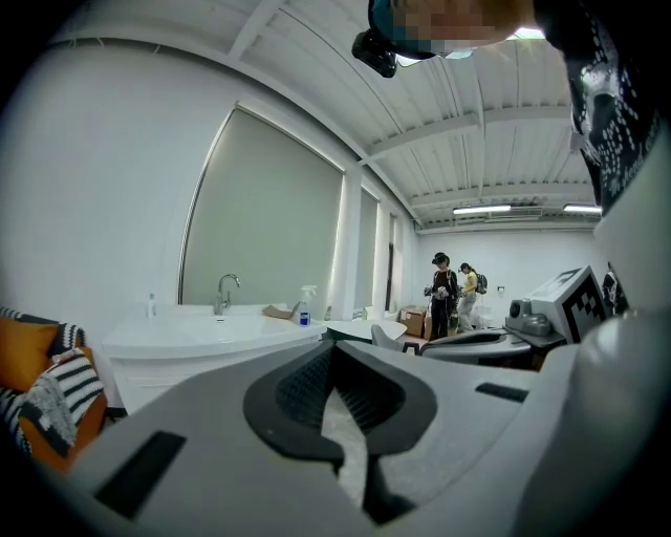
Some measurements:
Question: Find the distance between the spot at pixel (285, 255) and the camera. Reply in plain English.
Answer: It's about 1.46 meters away.

Question: I'd like the distance from the camera to the spot at pixel (457, 201). Reply in plain English.
Answer: Its depth is about 2.46 meters.

Question: Give me the range from the camera to the spot at pixel (365, 170). Reply in plain English.
Answer: Estimated at 2.16 meters.

Question: Depth of the spot at pixel (302, 187) from the viewer? Reply in plain English.
Answer: It's about 1.57 meters away.

Question: The spot at pixel (393, 135) closer than the spot at pixel (204, 297)? (Y/N)
Answer: N.

Question: What distance separates the spot at pixel (297, 199) from the camera? Reply in plain English.
Answer: It's 1.54 meters away.

